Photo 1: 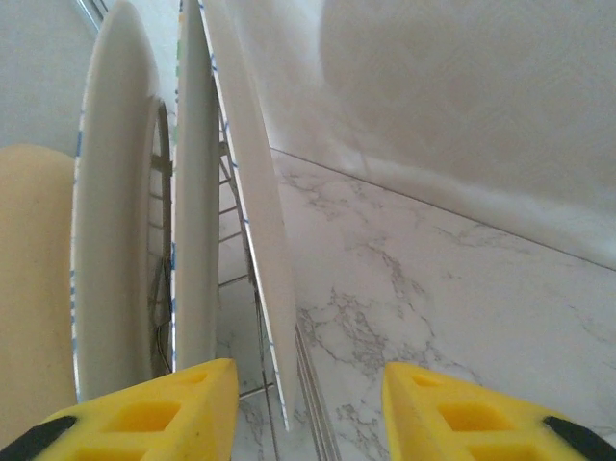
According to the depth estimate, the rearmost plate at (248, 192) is 10.7cm from the camera.
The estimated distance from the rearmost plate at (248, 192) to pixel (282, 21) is 30.2cm.
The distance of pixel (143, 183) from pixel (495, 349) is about 23.9cm.
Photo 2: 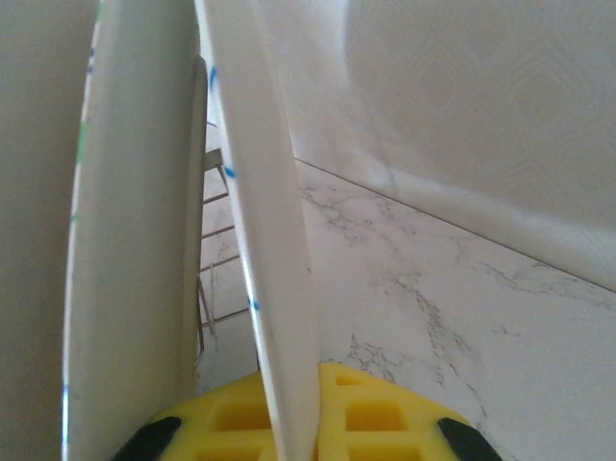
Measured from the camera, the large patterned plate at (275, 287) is 5.7cm away.
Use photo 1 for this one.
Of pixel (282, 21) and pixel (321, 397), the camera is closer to pixel (321, 397).
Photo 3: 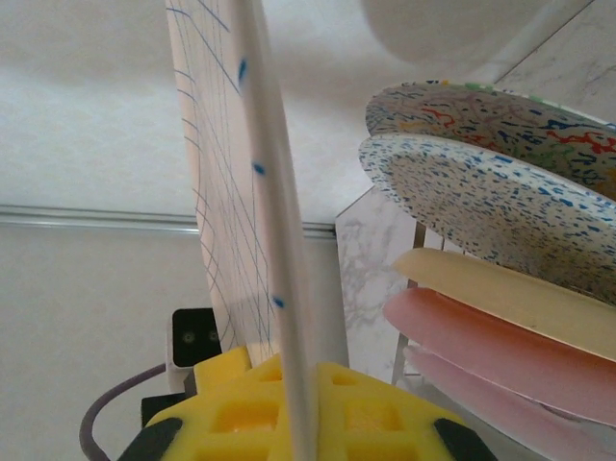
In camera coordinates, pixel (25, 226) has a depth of 73.1cm.
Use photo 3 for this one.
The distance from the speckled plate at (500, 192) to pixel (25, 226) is 83.4cm.
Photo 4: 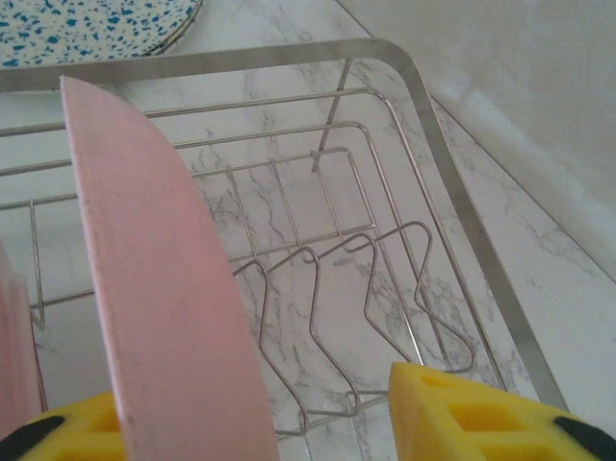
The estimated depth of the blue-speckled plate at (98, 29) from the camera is 27.5cm.
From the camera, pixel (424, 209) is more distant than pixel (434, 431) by 24.8cm.
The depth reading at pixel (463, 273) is 30.1cm.
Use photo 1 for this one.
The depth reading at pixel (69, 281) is 17.8cm.
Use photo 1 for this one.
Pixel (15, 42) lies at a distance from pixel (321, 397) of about 75.4cm.
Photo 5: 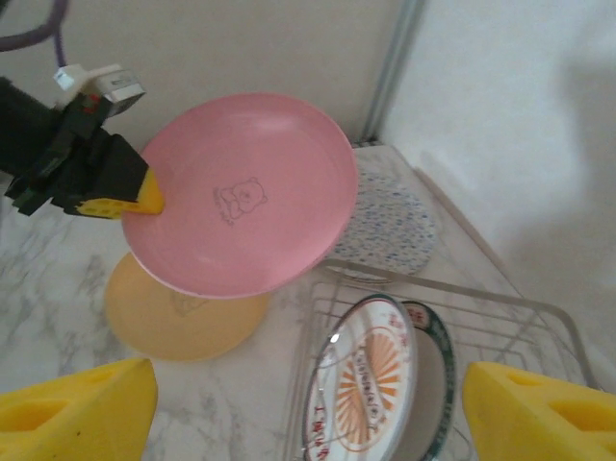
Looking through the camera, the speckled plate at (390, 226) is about 62.7cm away.
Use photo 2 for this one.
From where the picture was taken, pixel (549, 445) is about 18.9cm away.
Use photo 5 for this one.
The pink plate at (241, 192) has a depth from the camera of 33.8cm.
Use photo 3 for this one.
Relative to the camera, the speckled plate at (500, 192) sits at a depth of 23.7cm.
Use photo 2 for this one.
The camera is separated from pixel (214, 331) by 30.3cm.
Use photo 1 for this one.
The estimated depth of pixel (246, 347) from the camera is 31.0cm.
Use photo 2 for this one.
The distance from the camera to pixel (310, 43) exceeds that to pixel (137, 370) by 24.3cm.
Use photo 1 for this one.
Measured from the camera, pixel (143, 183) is 13.3cm away.
